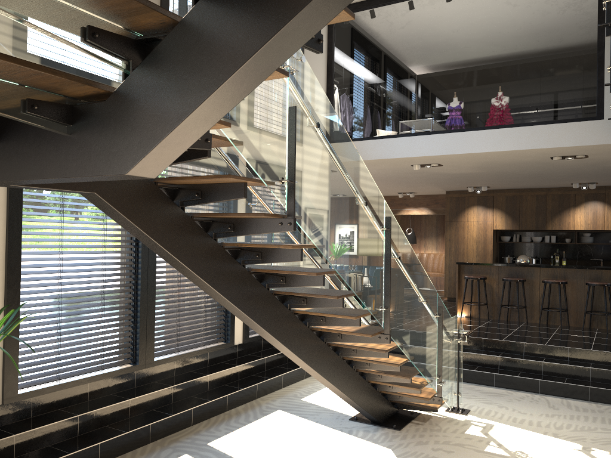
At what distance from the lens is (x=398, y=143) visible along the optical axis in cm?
820

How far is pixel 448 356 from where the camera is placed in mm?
5859

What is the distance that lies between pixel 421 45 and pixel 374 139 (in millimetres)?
25195

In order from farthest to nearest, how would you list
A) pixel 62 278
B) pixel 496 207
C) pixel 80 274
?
pixel 496 207
pixel 80 274
pixel 62 278

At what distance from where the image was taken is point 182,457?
15.2 ft

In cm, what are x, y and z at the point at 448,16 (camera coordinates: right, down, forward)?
(781, -1198, 2890)

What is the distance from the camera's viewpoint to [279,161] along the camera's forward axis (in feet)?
9.67

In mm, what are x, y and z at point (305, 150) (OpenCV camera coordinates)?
(-2, -516, 3185)

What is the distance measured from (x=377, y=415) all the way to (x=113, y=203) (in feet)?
12.8

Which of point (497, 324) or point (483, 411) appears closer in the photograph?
point (483, 411)

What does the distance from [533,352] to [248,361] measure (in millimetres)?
3975

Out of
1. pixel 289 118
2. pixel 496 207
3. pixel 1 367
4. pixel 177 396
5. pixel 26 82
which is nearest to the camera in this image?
pixel 26 82

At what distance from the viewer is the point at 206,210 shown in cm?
403

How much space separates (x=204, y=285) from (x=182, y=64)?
193 centimetres

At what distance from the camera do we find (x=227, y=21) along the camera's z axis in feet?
4.71

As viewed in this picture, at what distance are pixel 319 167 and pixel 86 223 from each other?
2.74m

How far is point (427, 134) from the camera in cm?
805

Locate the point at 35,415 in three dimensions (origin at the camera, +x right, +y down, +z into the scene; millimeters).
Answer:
(-2324, 1542, 4554)

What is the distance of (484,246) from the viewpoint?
1267 centimetres

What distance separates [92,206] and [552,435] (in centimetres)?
509

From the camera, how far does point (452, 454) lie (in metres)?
4.83

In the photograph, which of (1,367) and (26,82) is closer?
(26,82)

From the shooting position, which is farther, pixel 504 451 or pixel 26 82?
pixel 504 451
